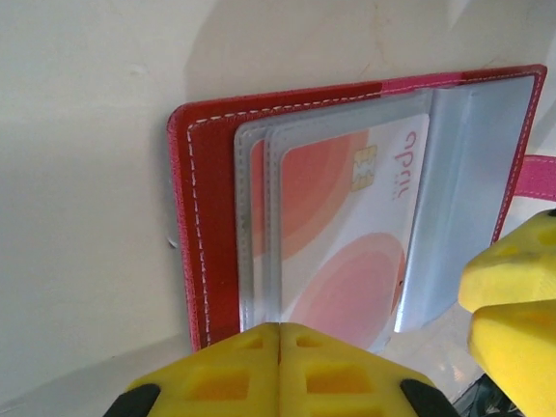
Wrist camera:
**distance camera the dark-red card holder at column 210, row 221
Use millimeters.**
79 millimeters

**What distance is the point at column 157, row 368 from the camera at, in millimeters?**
93 millimeters

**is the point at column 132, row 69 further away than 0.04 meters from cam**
Yes

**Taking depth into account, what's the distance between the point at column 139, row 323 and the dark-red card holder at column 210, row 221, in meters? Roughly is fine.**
0.03 meters

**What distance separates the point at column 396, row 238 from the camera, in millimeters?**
121 millimeters

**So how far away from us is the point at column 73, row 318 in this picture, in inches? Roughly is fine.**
3 inches

